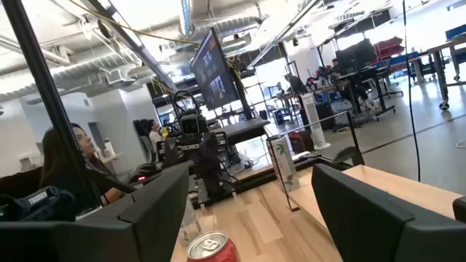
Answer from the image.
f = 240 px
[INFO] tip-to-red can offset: left: 3.3 cm, down: 17.5 cm, forward: 12.1 cm
